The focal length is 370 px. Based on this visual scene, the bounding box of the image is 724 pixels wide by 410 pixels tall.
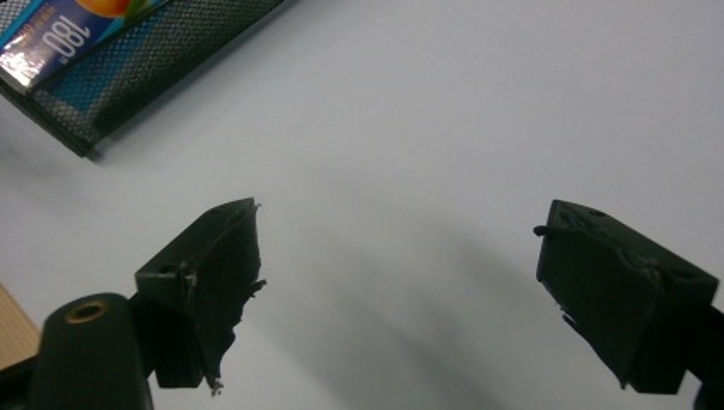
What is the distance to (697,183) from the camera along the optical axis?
19.6cm

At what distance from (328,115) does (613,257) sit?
20.5cm

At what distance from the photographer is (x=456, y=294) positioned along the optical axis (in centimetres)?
17.8

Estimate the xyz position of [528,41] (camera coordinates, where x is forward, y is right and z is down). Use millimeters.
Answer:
(270, 122, -119)

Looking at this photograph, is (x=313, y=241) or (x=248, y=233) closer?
(x=248, y=233)

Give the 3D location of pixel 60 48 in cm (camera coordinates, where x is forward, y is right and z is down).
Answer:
(21.2, -17.3, -9.0)

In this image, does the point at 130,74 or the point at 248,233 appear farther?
the point at 130,74

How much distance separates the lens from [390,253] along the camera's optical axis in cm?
19.3

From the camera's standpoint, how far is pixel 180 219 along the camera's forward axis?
0.715ft

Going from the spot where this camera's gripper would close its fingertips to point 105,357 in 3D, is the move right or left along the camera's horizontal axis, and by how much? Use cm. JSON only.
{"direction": "left", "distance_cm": 4.5}

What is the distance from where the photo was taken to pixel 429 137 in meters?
0.231

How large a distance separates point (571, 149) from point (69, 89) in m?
0.297

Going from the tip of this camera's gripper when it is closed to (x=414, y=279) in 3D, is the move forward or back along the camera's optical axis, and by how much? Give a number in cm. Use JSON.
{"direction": "forward", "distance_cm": 7.2}

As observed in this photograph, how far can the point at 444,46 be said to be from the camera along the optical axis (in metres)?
0.276

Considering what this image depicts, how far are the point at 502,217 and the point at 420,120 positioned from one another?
0.273ft

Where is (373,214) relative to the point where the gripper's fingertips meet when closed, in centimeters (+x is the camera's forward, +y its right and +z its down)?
(9.4, -0.2, -0.1)

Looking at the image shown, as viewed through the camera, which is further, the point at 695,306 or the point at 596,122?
the point at 596,122

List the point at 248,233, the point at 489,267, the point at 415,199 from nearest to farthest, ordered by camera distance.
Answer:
the point at 248,233
the point at 489,267
the point at 415,199

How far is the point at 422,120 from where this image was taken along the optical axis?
23.9 centimetres

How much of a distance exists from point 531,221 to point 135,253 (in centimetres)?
21.8

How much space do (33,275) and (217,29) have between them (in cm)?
20.4

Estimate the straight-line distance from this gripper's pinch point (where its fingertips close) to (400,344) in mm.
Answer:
81

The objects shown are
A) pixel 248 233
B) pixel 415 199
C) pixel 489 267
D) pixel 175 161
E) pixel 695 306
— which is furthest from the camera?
pixel 175 161

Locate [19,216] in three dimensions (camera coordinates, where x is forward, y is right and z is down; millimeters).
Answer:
(232, -215, 7)

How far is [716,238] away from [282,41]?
0.997 feet

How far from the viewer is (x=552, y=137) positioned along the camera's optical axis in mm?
221

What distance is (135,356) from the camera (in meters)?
0.053
